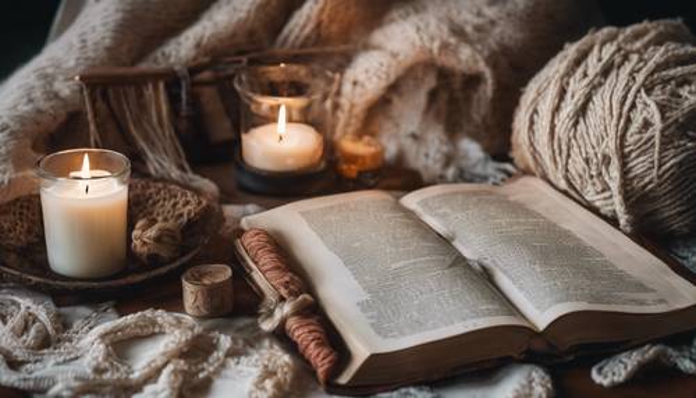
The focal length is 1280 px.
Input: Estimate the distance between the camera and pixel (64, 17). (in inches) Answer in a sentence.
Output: The depth is 47.5 in.
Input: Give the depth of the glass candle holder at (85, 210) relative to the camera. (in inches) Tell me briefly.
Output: Around 34.6 in.
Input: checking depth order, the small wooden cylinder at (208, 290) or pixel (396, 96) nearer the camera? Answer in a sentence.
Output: The closer one is the small wooden cylinder at (208, 290).
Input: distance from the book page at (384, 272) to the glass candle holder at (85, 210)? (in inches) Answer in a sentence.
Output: They're about 8.3 in apart.
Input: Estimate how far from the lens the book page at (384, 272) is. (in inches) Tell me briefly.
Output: Maybe 34.9 in.
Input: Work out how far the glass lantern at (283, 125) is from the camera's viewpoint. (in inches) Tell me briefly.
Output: Roughly 41.8 in.
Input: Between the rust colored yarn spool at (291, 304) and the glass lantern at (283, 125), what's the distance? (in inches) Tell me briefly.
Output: Straight line: 9.7 in.
